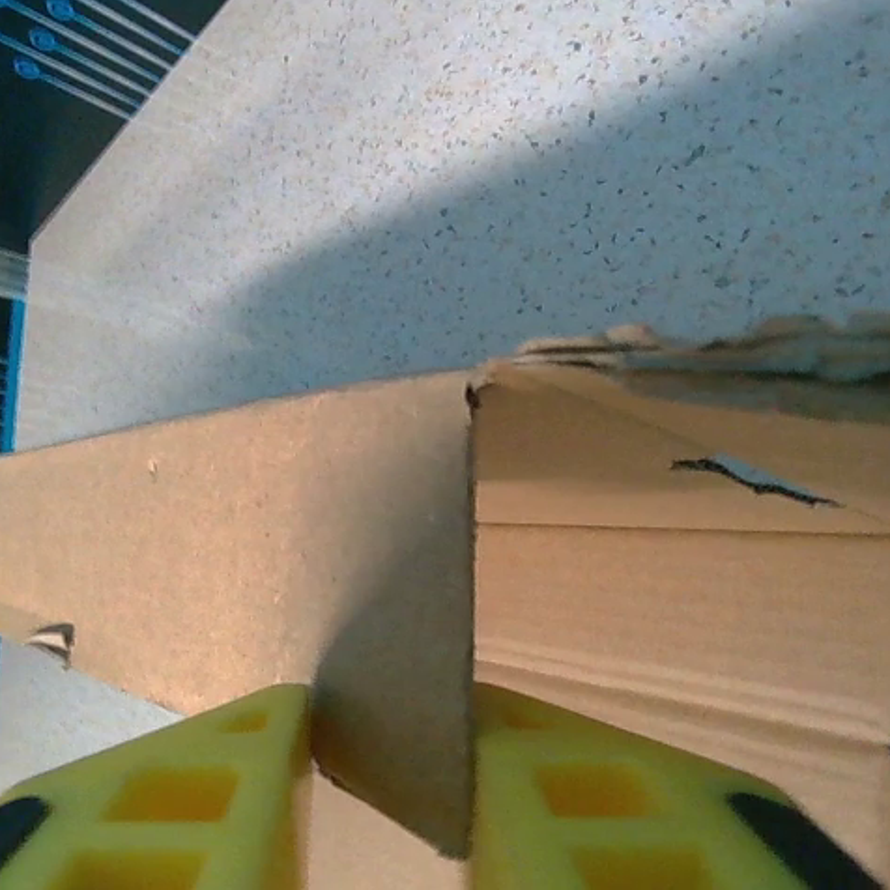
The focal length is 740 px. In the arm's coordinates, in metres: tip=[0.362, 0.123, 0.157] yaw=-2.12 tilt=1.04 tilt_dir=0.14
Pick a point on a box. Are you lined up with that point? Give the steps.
Box: pixel (718, 558)
Where the gripper would land if lowered vertically: (382, 720)
Offset right in the image ≈ -0.015 m (as if seen from straight overhead; perspective puts the point's pixel right of the landing spot)
Offset up in the image ≈ 0.033 m
Image right, in the arm's axes = (cos(yaw), sin(yaw)) = (cos(-2.12), sin(-2.12)) = (-0.522, -0.853)
Image up, in the arm's axes = (-sin(yaw), cos(yaw)) = (0.853, -0.522)
Move = offset right * image right + offset up * image up = -0.015 * (-0.522, -0.853) + 0.033 * (0.853, -0.522) = (0.036, -0.004) m
New position = tip + move = (0.362, 0.123) + (0.036, -0.004) = (0.398, 0.119) m
Distance to move = sqrt(0.036^2 + (-0.004)^2) = 0.036 m
Lined up (within 0.02 m)? 0.036 >= 0.02, so no
